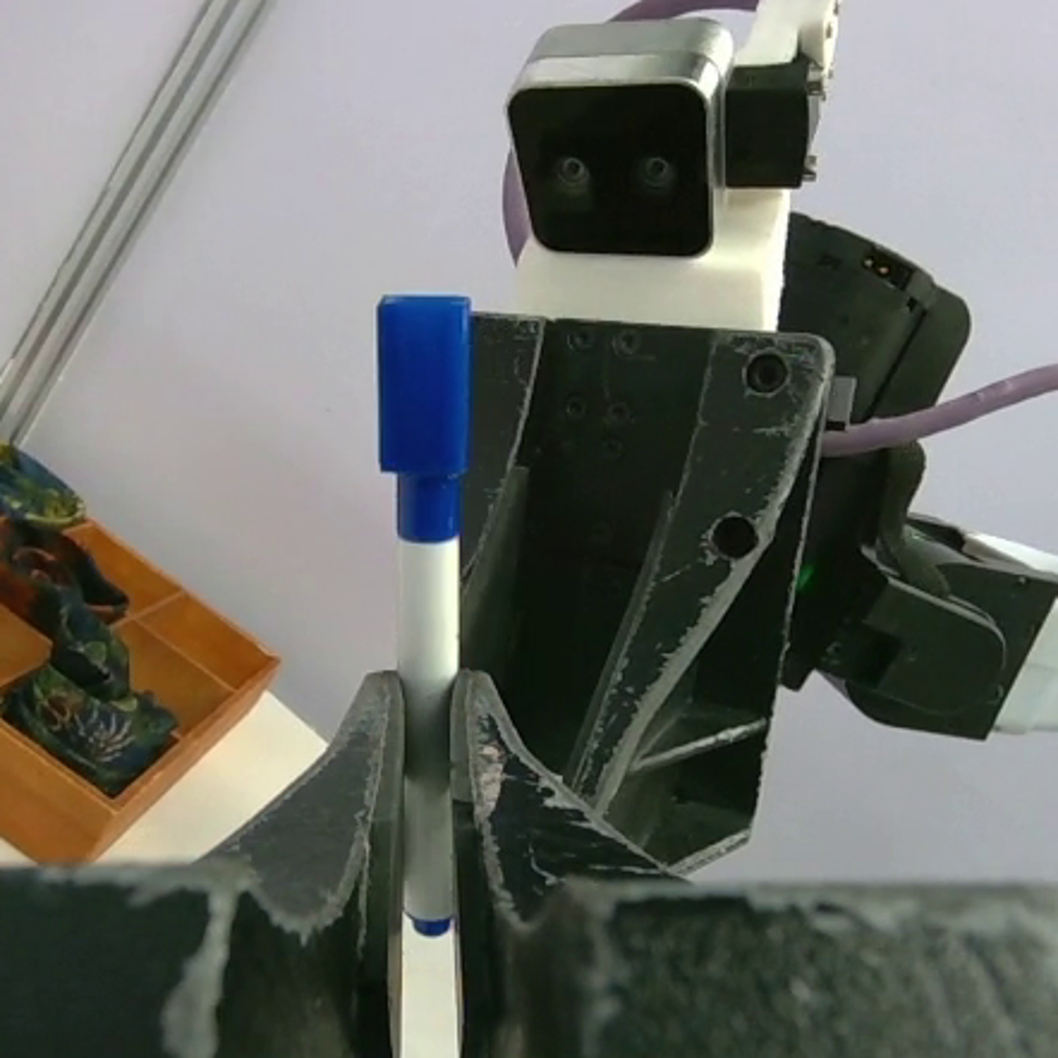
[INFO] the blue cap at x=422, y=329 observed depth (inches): 5
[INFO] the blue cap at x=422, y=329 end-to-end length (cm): 3
